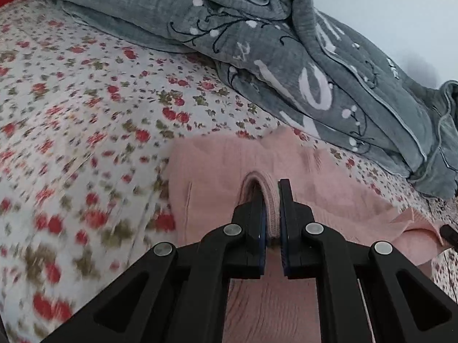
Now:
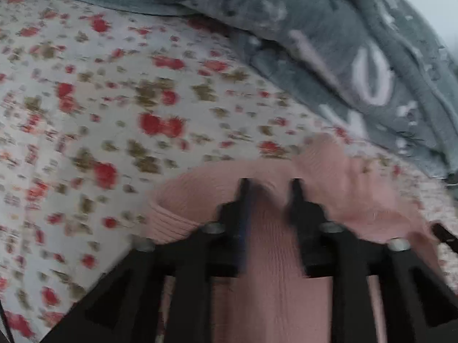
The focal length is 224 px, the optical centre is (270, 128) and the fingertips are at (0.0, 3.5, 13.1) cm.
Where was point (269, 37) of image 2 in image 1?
[242, 67]
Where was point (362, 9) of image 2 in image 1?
[305, 42]
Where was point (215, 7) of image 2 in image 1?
[207, 47]
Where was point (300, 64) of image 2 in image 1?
[264, 84]
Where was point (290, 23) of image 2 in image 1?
[253, 55]
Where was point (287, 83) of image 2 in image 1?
[255, 98]
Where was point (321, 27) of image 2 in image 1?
[274, 57]
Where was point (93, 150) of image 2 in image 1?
[135, 122]
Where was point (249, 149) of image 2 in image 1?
[230, 133]
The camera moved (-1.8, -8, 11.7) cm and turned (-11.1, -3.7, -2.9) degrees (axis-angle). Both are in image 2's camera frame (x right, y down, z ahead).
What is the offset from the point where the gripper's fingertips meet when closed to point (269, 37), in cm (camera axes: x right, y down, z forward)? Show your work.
Match in image 1: (242, 67)
Lens distortion: too large to triangulate
Depth by eye: about 24.5 cm
Right of the camera: about -0.1 cm
Down from the camera: about -10.5 cm
Offset = (right, down, depth) - fingertips = (-0.1, -10.5, 24.5) - (0.0, 3.5, 13.1) = (-0.1, -14.0, 11.4) cm
Between the fingers? no
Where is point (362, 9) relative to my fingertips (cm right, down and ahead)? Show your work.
Match in image 1: (305, 42)
Lens distortion: too large to triangulate
Depth by eye: about 24.4 cm
Right of the camera: about 12.0 cm
Down from the camera: about -15.5 cm
Offset = (right, down, depth) - fingertips = (12.0, -15.5, 24.4) - (0.0, 3.5, 13.1) = (12.0, -19.0, 11.3) cm
Between the fingers? no
